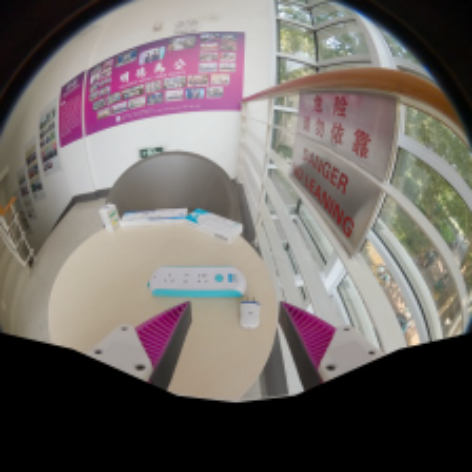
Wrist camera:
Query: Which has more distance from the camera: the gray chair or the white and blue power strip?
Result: the gray chair
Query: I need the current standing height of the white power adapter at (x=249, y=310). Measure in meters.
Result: roughly 0.016 meters
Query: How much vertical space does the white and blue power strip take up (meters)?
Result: roughly 0.032 meters
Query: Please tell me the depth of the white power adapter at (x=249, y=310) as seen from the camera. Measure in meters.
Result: roughly 0.316 meters
